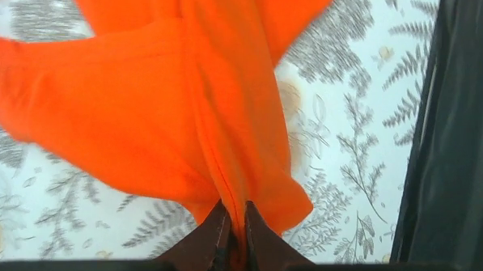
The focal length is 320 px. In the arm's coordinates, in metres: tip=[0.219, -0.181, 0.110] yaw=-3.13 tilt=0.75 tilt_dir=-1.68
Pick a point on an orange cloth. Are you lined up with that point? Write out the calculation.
Orange cloth: at (162, 104)
Spot straight below the gripper: (223, 174)
Gap right in the picture ≈ -0.042 m
Gap up in the picture ≈ 0.051 m
Picture right, in the arm's axes = (cos(yaw), sin(yaw)) = (cos(-3.13), sin(-3.13)) = (-1.000, -0.012)
Picture up, in the arm's axes = (-sin(yaw), cos(yaw)) = (0.012, -1.000)
Move = gap right × picture right + gap up × picture up = -0.042 × (-1.000, -0.012) + 0.051 × (0.012, -1.000) = (0.043, -0.050) m
Goal = tip + move = (0.219, -0.181) + (0.043, -0.050) = (0.262, -0.231) m
Distance to move = √(0.043² + (-0.050)²) = 0.066 m
Lined up (within 0.02 m)? 0.066 ≥ 0.02, so no
